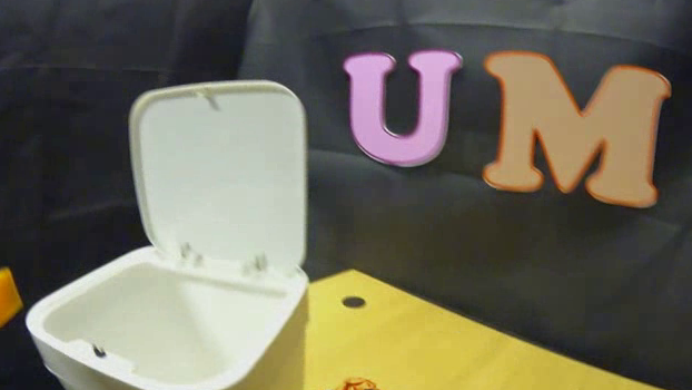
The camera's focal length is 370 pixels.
> the depth at the spot at 524,241? Give it in cm. Leave out the unit.
72.3
> the depth at the spot at 91,38? Give it in cm. Leave out the unit.
93.0
> the depth at the spot at 38,249? Give it in cm. Leave out the unit.
93.6
> the depth at the spot at 394,319? Give it in cm. Leave out the unit.
75.7
> the depth at the spot at 512,245? Give it in cm. Leave out the unit.
74.1
> the depth at the spot at 533,187? Give it in cm. Leave out the unit.
70.3
